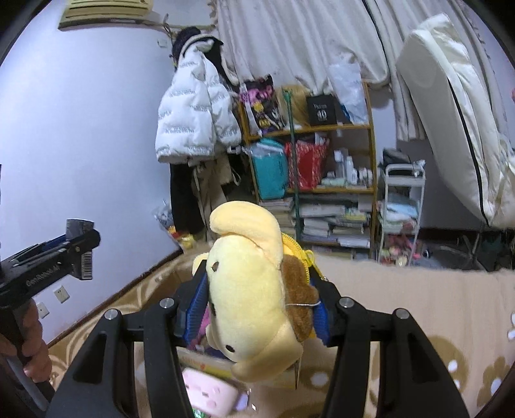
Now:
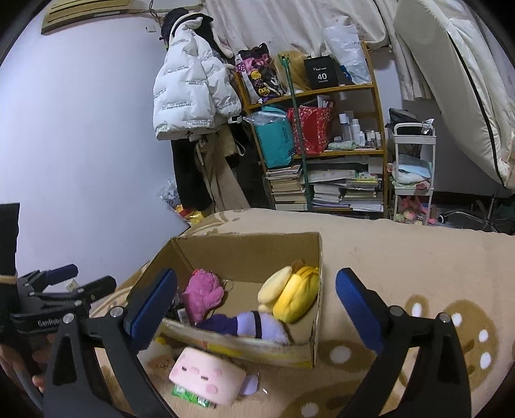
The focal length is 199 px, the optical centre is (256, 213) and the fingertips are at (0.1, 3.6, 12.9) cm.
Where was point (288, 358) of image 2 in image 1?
[274, 380]
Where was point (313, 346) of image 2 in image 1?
[297, 371]
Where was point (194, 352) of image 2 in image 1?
[195, 372]
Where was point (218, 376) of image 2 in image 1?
[216, 393]
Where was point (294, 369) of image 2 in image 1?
[279, 390]
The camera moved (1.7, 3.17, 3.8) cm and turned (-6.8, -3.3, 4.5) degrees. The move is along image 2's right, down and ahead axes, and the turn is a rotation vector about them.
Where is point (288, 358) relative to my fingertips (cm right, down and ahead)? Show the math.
Same point in image 1: (274, 380)
Lens distortion: too large to triangulate
Depth by eye ≈ 16.2 cm
Right of the camera ≈ 3.3 cm
Down from the camera ≈ 14.8 cm
From the fingertips = (right, down, depth) - fingertips = (3.3, 14.8, 16.2) - (0.1, 3.6, 12.9) = (3.2, 11.2, 3.3) cm
Between the fingers? no
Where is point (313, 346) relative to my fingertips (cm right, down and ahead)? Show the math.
Same point in image 1: (297, 371)
Lens distortion: too large to triangulate
Depth by eye ≈ 13.4 cm
Right of the camera ≈ 4.8 cm
Down from the camera ≈ 11.1 cm
From the fingertips = (right, down, depth) - fingertips = (4.8, 11.1, 13.4) - (0.1, 3.6, 12.9) = (4.7, 7.5, 0.5) cm
Between the fingers? no
